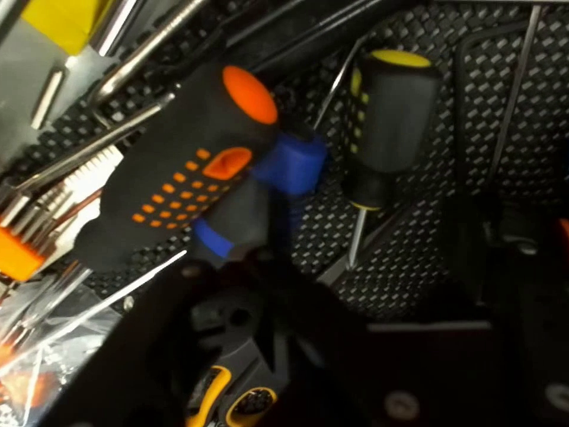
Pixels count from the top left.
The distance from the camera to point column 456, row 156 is 21.8cm.
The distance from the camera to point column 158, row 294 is 10.6cm.
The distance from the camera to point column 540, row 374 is 6.9cm.
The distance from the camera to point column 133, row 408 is 7.5cm.
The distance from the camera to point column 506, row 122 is 20.8cm.
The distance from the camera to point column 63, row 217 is 22.1cm.
